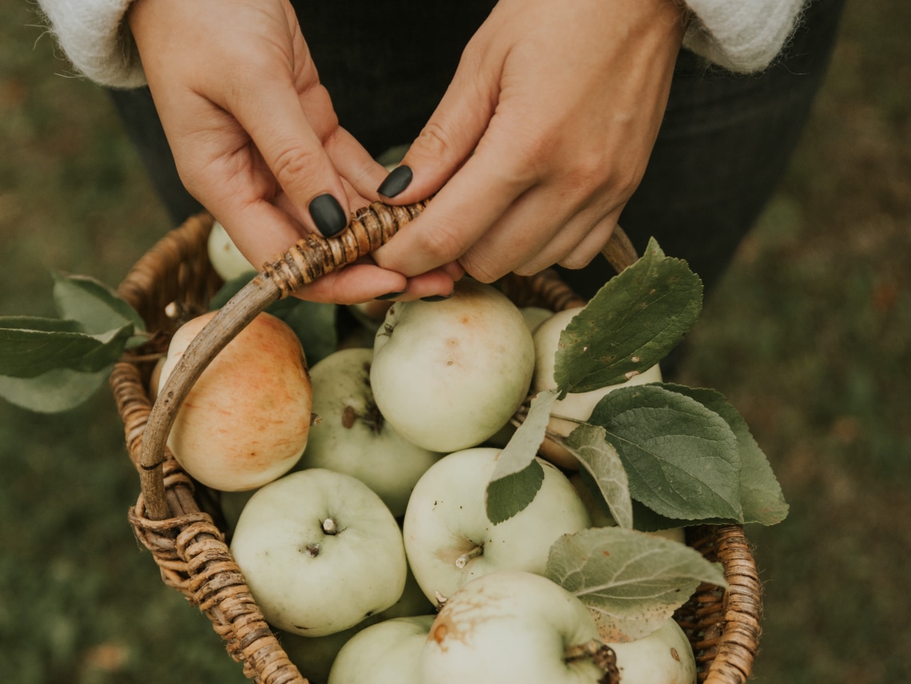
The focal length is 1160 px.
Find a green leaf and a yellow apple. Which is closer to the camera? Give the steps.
Green leaf: pixel (629, 577), depth ≈ 41.5 cm
Yellow apple: pixel (243, 406), depth ≈ 47.1 cm
Depths: 41.5 < 47.1
Closer: green leaf
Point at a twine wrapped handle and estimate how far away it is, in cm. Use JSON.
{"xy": [271, 291], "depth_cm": 42.4}
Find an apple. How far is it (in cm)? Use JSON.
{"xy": [470, 531], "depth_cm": 46.3}
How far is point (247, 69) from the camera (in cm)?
41.6
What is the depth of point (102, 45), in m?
0.47
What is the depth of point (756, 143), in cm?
60.4
